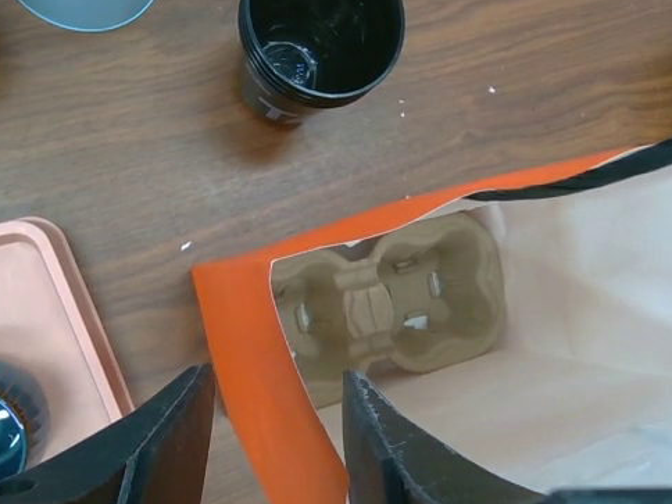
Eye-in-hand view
### Which one is closer to the lens, point column 411, row 115 or point column 77, row 313, in this image?
Point column 77, row 313.

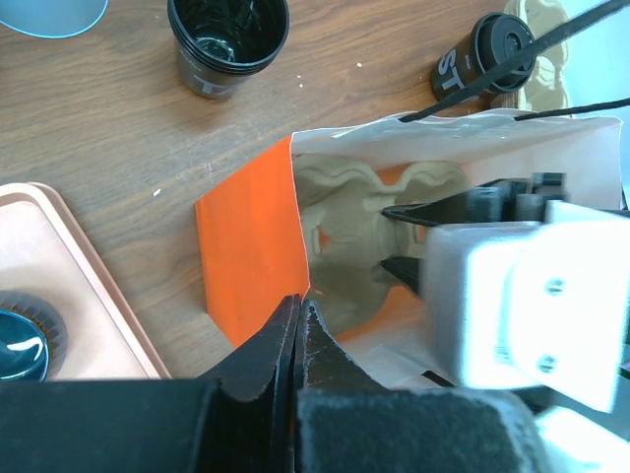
### Which one is closer to the lens, point column 398, row 32 or point column 83, row 272, in this image?
Point column 83, row 272.

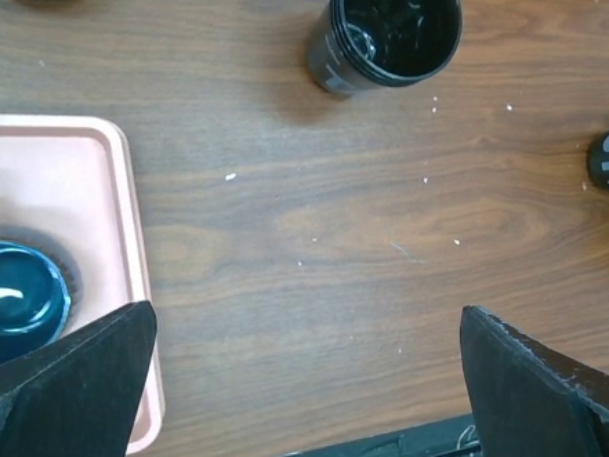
### Which one is closer to the lens, point column 46, row 307 or point column 214, row 218, in this image?
Point column 46, row 307.

